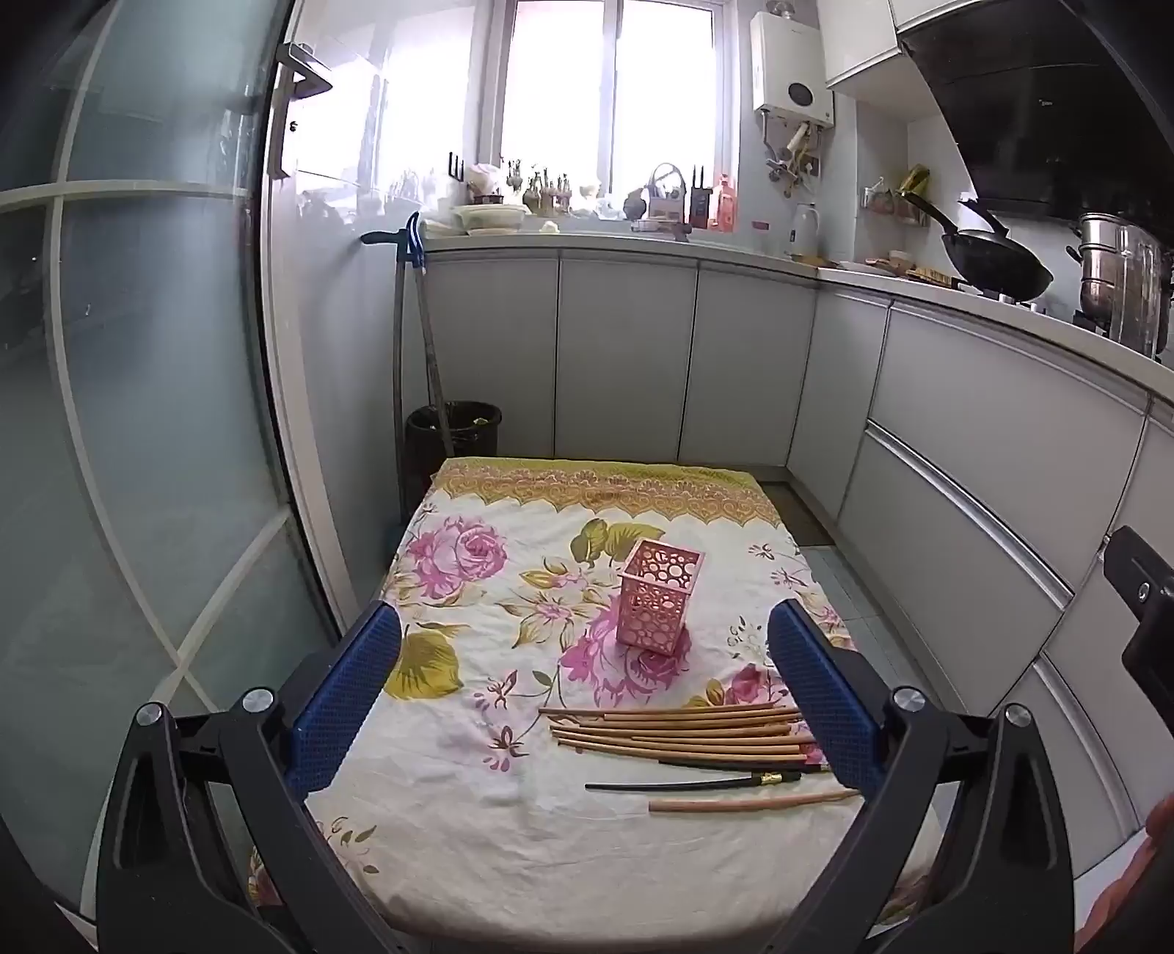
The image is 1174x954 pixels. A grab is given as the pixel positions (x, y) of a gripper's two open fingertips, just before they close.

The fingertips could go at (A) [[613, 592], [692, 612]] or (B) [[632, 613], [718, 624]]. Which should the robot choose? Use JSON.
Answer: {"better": "A", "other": "slips"}

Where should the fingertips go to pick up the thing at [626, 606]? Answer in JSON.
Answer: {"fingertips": [[617, 582], [694, 609]]}

